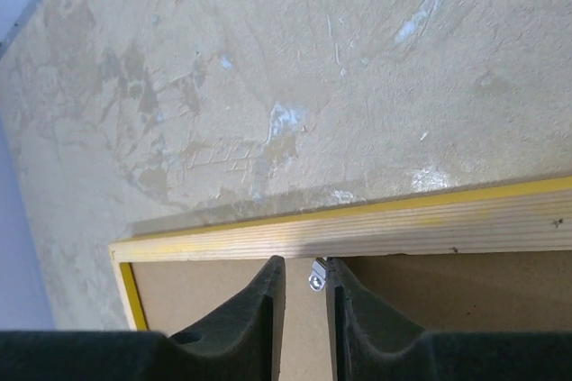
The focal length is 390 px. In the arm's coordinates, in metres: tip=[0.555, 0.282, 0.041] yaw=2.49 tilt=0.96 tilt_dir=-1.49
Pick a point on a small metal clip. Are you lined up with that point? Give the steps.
Small metal clip: pixel (318, 276)
Spot straight below the gripper: (338, 251)
Error right in the picture ≈ -0.010 m
Error up in the picture ≈ -0.014 m
Picture right, in the arm's axes = (cos(yaw), sin(yaw)) = (cos(2.49), sin(2.49)) = (-0.795, 0.606)
Picture up, in the arm's axes = (-sin(yaw), cos(yaw)) = (-0.606, -0.795)
Move = error right × picture right + error up × picture up = -0.010 × (-0.795, 0.606) + (-0.014) × (-0.606, -0.795) = (0.016, 0.005) m
Goal = tip + move = (0.555, 0.282) + (0.016, 0.005) = (0.571, 0.287) m
Distance to move = √(0.016² + 0.005²) = 0.017 m
Lined up (within 0.02 m)? 0.017 < 0.02, so yes
